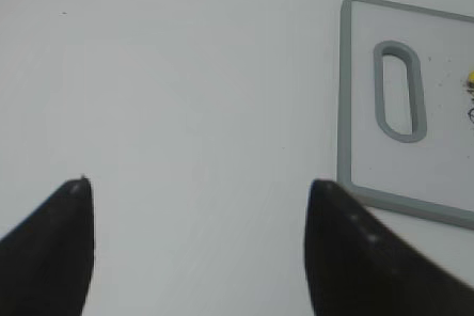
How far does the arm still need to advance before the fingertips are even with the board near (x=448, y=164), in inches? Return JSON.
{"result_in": 10.0}
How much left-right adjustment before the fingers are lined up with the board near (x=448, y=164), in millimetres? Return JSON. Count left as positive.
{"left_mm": -194}
